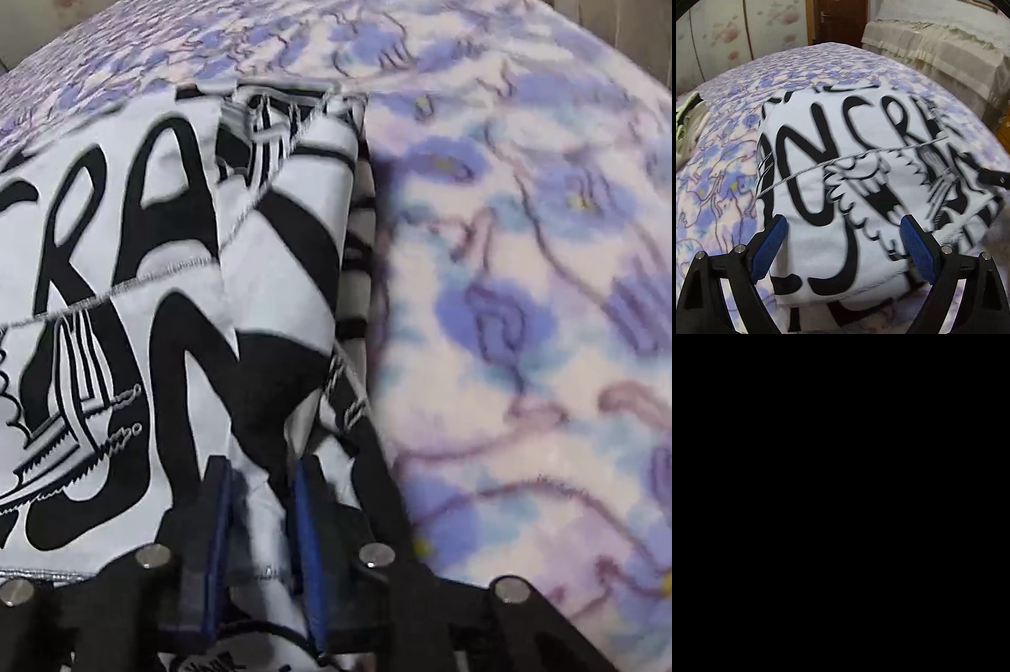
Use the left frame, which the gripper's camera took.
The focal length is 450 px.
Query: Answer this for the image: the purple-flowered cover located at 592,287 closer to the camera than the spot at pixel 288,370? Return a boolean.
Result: false
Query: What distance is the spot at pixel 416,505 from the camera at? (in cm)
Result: around 14.3 centimetres
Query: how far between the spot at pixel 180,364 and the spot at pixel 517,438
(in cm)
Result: around 11.6 centimetres
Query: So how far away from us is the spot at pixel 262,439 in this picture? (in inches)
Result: around 4.8 inches
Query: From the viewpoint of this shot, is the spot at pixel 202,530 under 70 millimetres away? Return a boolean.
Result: false
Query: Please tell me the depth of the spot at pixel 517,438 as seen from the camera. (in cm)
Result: around 14.4 centimetres
